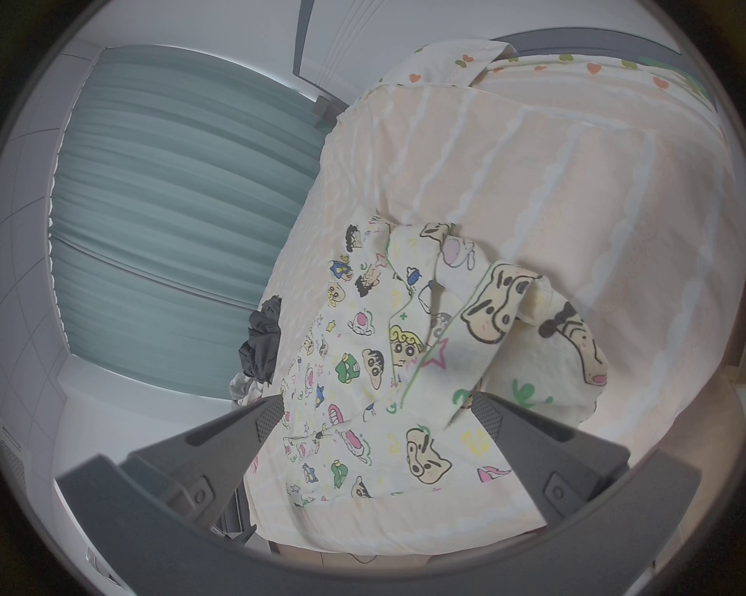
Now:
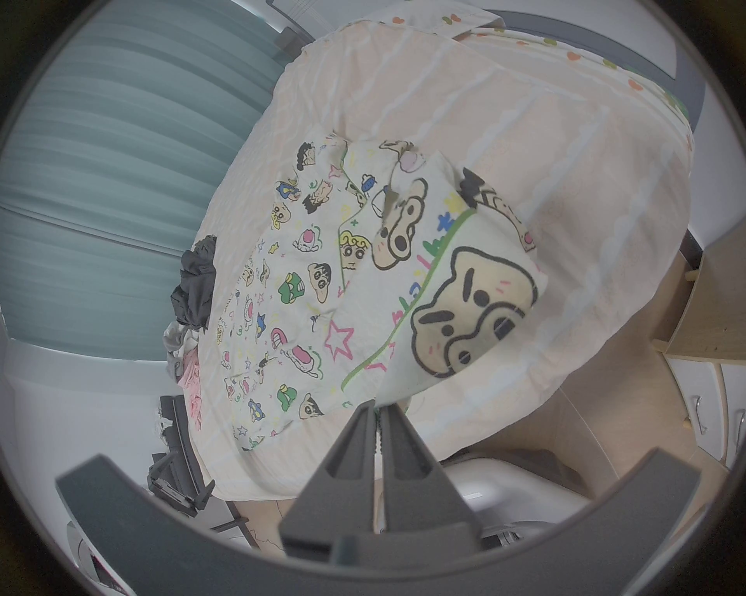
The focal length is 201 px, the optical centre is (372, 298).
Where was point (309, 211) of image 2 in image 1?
[361, 294]
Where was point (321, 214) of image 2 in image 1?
[373, 298]
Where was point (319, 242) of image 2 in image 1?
[372, 327]
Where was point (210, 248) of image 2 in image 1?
[275, 308]
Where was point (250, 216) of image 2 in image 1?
[310, 286]
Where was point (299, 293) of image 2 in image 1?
[355, 375]
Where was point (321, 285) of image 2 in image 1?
[374, 373]
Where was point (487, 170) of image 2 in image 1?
[538, 249]
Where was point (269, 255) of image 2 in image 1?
[327, 332]
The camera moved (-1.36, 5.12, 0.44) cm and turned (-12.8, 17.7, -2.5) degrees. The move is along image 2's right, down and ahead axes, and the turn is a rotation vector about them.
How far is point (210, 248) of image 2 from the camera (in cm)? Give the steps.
Match in image 1: (275, 308)
Lens distortion: too large to triangulate
Depth by eye: about 61.7 cm
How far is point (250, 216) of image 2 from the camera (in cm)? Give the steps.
Match in image 1: (310, 286)
Lens distortion: too large to triangulate
Depth by eye: about 43.4 cm
